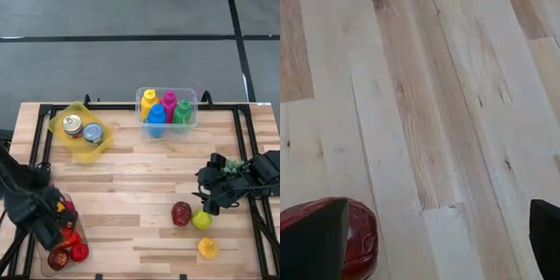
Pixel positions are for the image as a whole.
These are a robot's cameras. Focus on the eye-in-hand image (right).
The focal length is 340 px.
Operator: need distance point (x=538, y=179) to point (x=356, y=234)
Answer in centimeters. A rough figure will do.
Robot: 21 centimeters
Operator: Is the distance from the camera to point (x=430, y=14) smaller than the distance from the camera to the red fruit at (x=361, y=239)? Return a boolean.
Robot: false
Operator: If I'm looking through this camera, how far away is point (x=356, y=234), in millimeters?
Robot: 257 millimeters
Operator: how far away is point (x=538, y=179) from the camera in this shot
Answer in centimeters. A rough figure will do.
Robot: 36 centimeters
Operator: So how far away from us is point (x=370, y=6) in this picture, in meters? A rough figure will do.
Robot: 0.42 meters
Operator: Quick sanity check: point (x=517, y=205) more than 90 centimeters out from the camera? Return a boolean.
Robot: false
